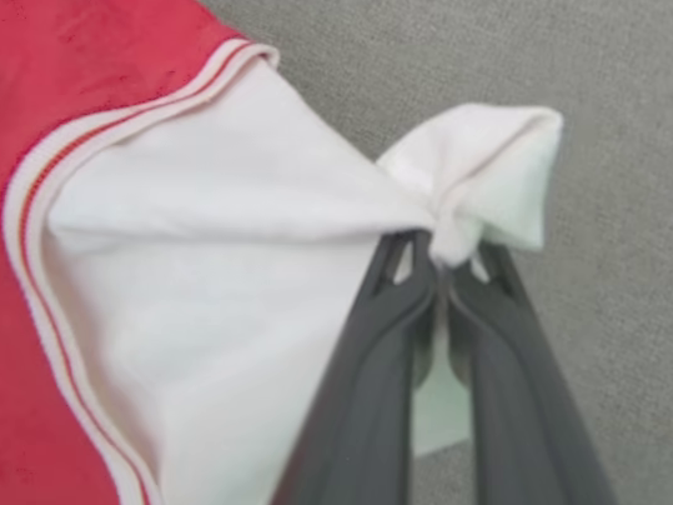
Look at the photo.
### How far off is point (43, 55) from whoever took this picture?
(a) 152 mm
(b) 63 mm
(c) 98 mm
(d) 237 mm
(d) 237 mm

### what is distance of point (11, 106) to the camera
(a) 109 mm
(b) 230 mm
(b) 230 mm

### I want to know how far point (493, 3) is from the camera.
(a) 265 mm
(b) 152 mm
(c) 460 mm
(a) 265 mm

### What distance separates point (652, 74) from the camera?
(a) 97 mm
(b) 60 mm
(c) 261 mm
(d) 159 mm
(c) 261 mm

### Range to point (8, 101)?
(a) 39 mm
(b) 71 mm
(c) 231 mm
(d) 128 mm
(c) 231 mm

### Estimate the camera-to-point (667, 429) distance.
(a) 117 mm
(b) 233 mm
(b) 233 mm

